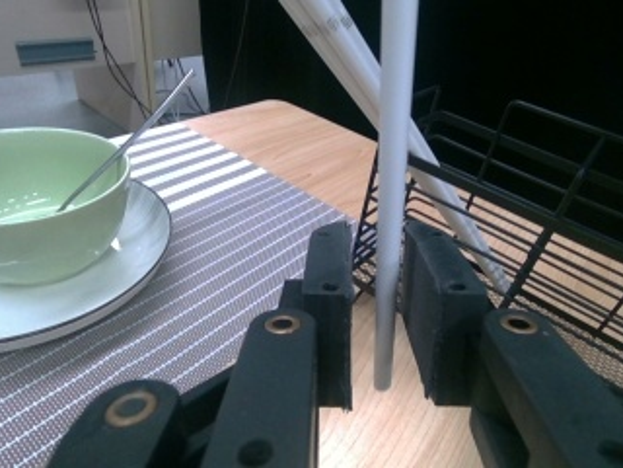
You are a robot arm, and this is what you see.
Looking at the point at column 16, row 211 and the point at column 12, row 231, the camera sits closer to the point at column 12, row 231.
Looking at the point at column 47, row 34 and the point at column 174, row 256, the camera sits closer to the point at column 174, row 256.
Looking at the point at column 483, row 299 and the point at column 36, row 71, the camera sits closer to the point at column 483, row 299.
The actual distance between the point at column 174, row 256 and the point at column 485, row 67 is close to 31.0 inches.
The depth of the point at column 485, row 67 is 33.5 inches.
